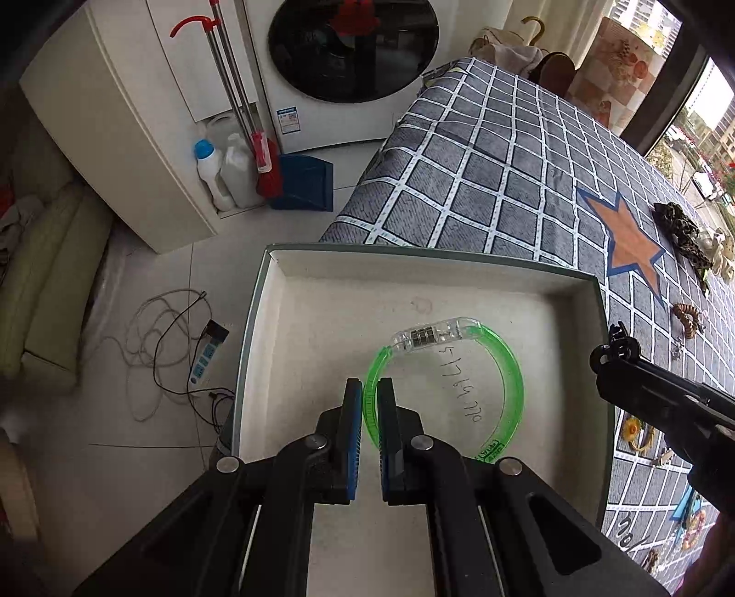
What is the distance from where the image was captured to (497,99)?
0.28 m

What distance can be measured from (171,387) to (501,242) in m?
0.90

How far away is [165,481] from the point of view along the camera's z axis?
1.919ft

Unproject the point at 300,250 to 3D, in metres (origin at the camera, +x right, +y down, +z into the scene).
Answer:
(-0.039, -0.035, 0.150)

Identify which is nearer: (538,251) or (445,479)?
(445,479)

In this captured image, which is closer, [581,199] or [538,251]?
[538,251]

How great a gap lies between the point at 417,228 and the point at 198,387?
76.3cm

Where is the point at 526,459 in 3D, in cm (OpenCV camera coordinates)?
(9.6, 8.9, 13.8)

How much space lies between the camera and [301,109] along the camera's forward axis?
75.3cm

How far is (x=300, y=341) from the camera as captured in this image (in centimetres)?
16.4

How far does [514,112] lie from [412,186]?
0.780ft

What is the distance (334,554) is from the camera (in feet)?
0.39

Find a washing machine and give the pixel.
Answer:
(348, 47)

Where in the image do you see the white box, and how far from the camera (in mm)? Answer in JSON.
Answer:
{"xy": [321, 303], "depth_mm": 172}

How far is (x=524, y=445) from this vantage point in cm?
14.1

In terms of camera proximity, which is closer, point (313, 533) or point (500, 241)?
point (313, 533)

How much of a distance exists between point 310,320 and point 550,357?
0.518ft

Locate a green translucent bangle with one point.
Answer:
(510, 368)

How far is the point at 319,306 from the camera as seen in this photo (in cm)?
17.2

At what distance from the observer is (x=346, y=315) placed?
0.17 m
